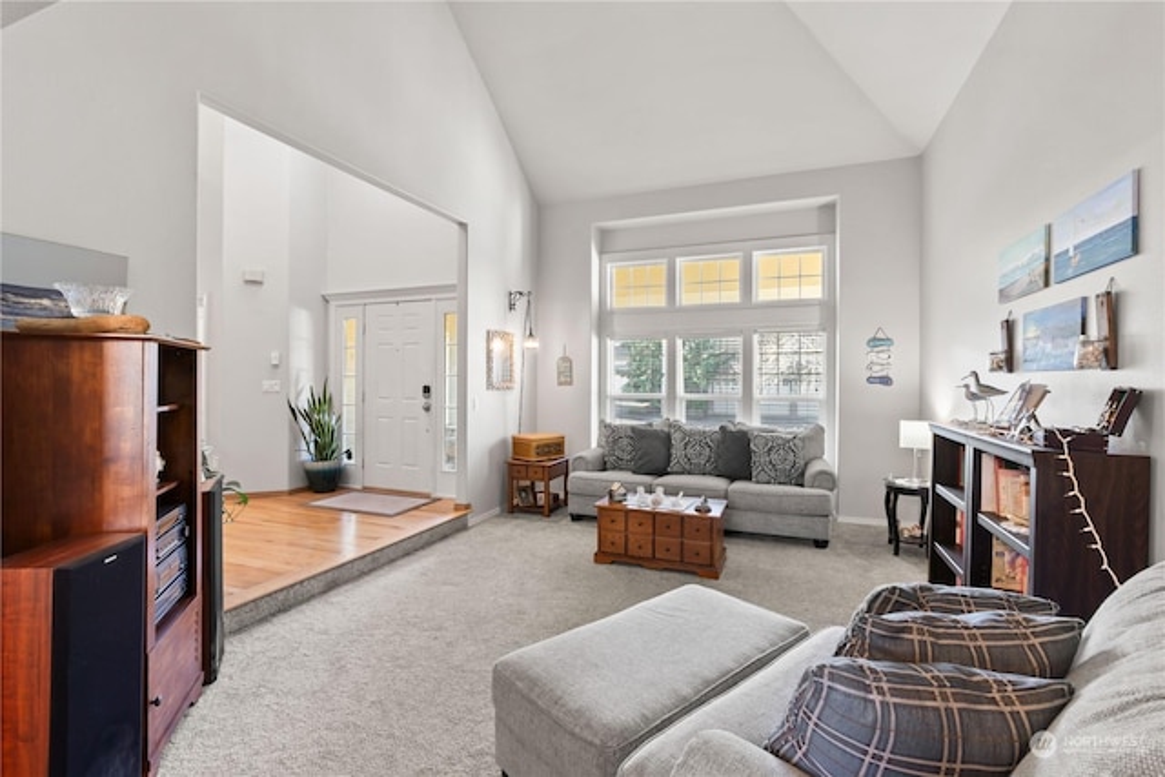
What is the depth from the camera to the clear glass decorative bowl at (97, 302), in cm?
183.3
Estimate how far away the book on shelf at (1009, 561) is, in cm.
258.6
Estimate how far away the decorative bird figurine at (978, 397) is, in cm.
313.1
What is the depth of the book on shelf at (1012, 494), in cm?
245.1
